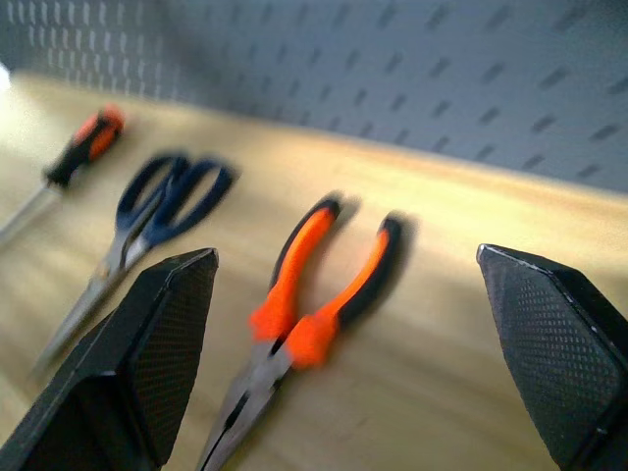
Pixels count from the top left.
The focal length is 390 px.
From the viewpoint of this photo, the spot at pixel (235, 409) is 16.9 centimeters away.
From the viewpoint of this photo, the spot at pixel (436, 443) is 14.8 centimeters away.
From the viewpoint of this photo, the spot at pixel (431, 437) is 15.0 centimeters away.
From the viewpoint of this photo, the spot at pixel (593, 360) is 6.2 centimeters away.
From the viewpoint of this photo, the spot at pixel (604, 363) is 6.0 centimeters away.
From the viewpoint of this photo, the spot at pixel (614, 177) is 18.4 centimeters away.
